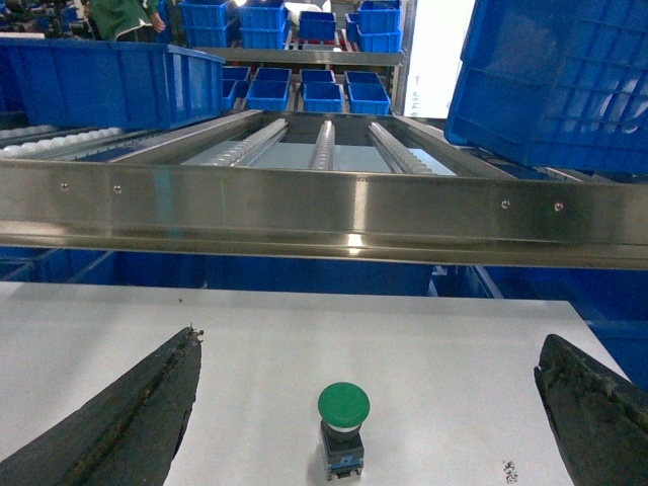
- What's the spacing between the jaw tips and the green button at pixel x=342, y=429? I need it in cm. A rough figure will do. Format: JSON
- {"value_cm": 20}
